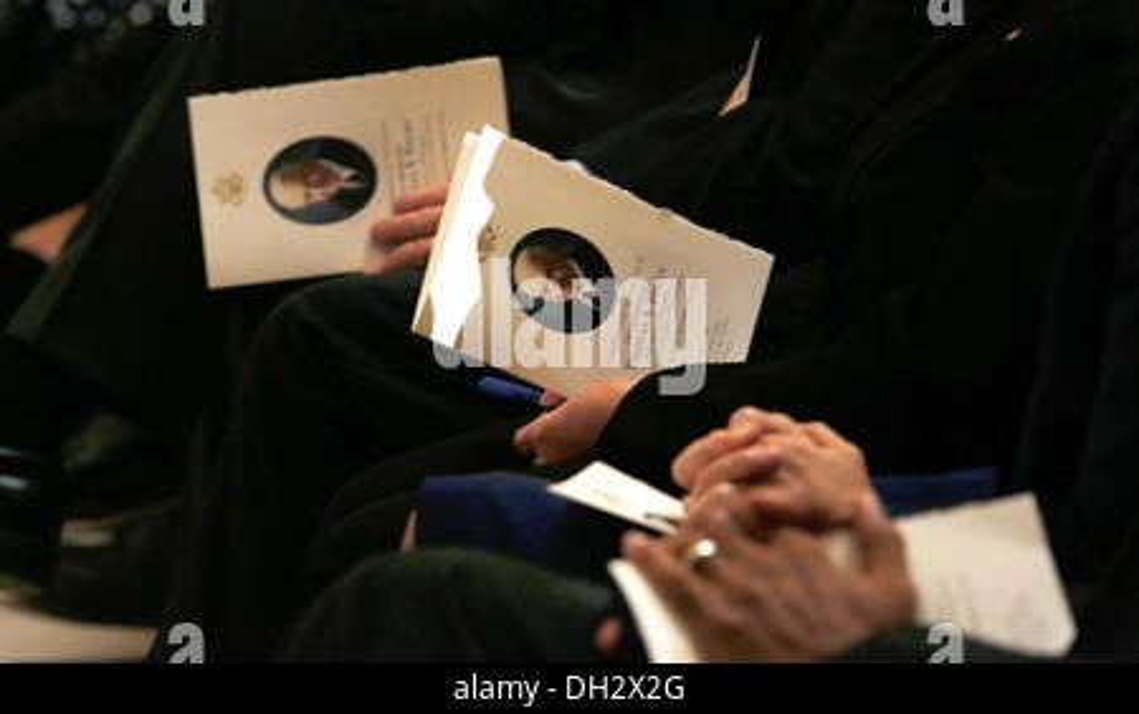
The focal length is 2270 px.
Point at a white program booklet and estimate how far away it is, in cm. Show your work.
Location: (940, 550)
Opposite edges: (550, 489), (1061, 586)
Apparent size = √((1061 − 550)² + (586 − 489)²) = 520 px
Actual size ≈ 25.8 cm
Distance from the camera = focal length × actual size ÷ apparent size = 2270 × 25.8 ÷ 520 = 112.6 cm
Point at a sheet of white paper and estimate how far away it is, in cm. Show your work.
Location: (593, 259)
Opposite edges: (436, 241), (758, 317)
Apparent size = √((758 − 436)² + (317 − 241)²) = 331 px
Actual size ≈ 20.0 cm
Distance from the camera = focal length × actual size ÷ apparent size = 2270 × 20.0 ÷ 331 = 137.2 cm
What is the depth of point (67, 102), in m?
1.778
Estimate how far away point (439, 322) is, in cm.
136.1
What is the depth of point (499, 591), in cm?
112.6
